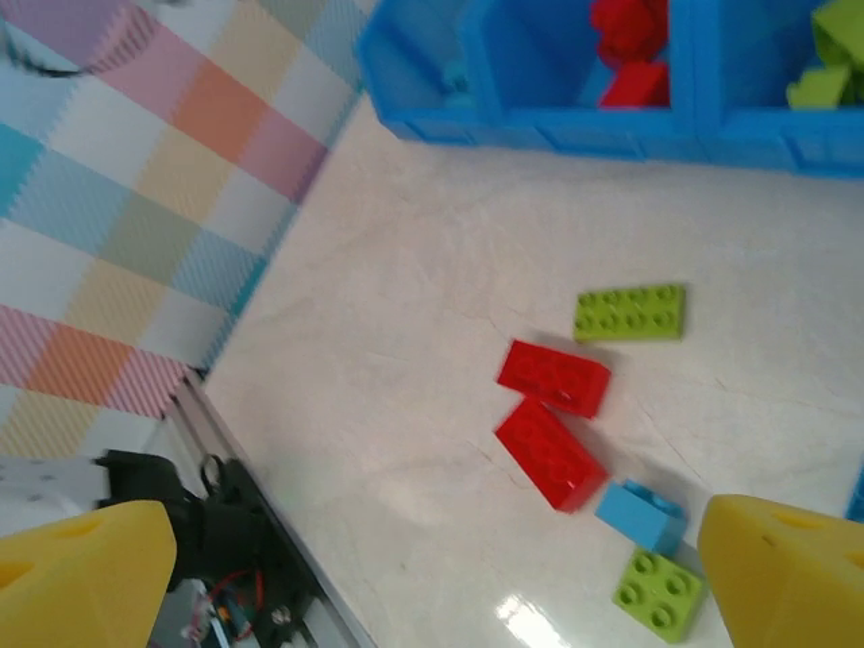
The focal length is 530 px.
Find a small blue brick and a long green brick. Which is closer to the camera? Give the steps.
Small blue brick: pixel (639, 517), depth ≈ 24.8 cm
Long green brick: pixel (628, 313), depth ≈ 31.1 cm
Compare the depths: 24.8 < 31.1
Closer: small blue brick
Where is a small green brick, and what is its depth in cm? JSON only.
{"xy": [660, 596], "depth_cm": 24.1}
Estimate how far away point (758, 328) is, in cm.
27.2
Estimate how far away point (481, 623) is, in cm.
31.4
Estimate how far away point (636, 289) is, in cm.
31.4
